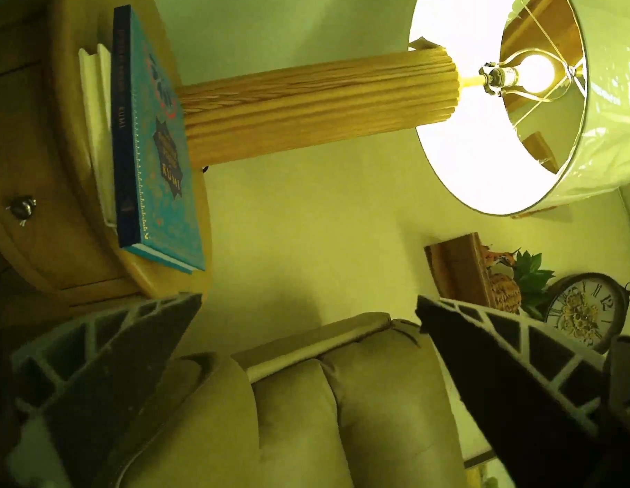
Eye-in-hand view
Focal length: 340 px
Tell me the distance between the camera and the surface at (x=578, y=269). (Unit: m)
about 1.399 m

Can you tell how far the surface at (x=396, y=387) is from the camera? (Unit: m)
about 0.747 m

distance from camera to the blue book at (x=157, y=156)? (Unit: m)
about 0.256 m

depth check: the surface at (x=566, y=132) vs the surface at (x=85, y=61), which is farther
the surface at (x=566, y=132)

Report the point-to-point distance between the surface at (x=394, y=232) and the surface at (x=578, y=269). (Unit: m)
about 0.883 m

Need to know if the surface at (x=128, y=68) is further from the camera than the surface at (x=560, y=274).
no

